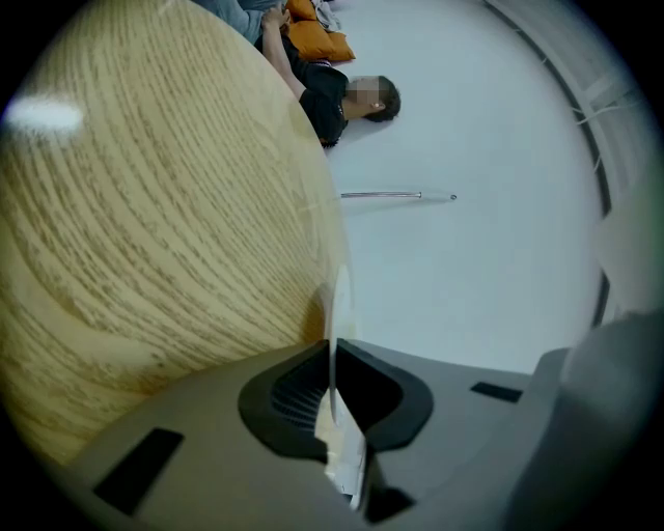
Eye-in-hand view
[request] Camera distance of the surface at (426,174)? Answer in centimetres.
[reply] Around 56.6 centimetres.
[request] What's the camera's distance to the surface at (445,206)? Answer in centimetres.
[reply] Around 56.6 centimetres.
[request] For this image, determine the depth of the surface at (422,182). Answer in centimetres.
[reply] Around 57.8 centimetres.
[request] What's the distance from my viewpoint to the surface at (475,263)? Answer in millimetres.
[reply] Around 558 millimetres.
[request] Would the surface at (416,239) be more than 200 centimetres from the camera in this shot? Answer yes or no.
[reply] No.
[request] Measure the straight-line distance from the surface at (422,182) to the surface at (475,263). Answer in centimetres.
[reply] Around 43.8 centimetres.
